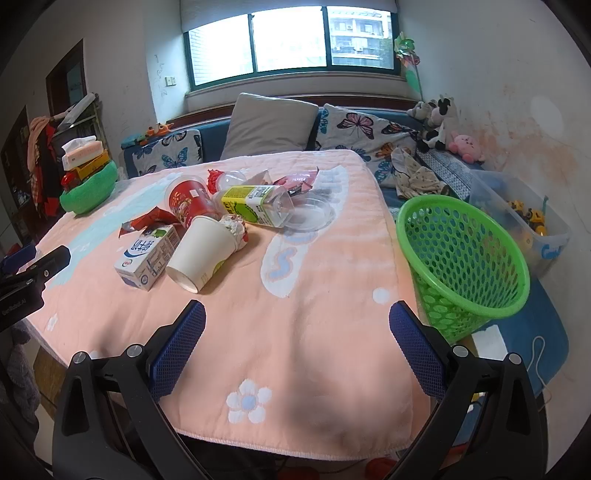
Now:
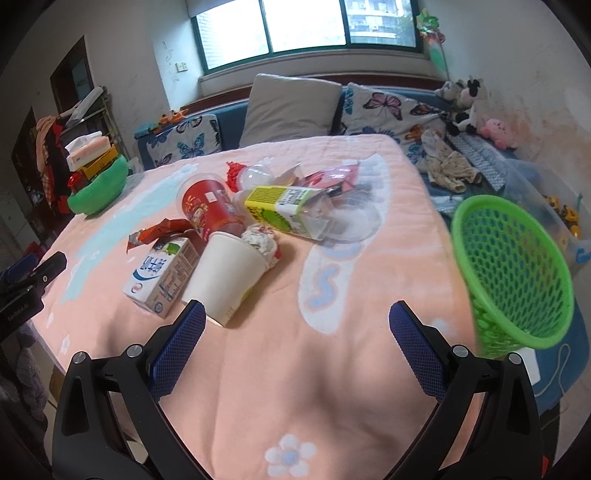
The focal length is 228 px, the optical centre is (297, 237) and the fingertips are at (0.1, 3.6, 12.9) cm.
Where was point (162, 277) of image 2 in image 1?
[150, 254]
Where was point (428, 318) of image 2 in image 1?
[372, 287]
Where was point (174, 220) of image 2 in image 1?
[163, 210]
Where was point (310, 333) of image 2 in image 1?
[268, 297]
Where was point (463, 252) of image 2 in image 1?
[405, 236]
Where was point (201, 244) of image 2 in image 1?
[183, 231]
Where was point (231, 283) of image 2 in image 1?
[206, 255]
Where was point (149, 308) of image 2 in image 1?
[136, 279]
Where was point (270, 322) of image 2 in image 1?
[236, 289]
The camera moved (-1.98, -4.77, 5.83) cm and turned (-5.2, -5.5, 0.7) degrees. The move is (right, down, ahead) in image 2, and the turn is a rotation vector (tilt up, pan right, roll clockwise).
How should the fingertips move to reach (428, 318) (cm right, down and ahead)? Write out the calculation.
Same point in image 1: (372, 287)
Lens distortion: too large to triangulate
Depth by eye ≈ 19.2 cm
Right of the camera ≈ 13.3 cm
Down from the camera ≈ 8.2 cm
From the fingertips = (right, down, depth) - fingertips = (13.3, 8.2, 19.2) - (0.1, 3.6, 12.9) = (13.2, 4.6, 6.3) cm
Between the fingers? no
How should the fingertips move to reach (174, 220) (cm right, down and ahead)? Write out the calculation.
Same point in image 1: (163, 210)
Lens distortion: too large to triangulate
Depth by eye ≈ 28.1 cm
Right of the camera ≈ -16.8 cm
Down from the camera ≈ -2.4 cm
From the fingertips = (right, down, depth) - fingertips = (-16.8, -2.4, 28.1) - (0.1, 3.6, 12.9) = (-16.9, -6.0, 15.2) cm
Between the fingers? no
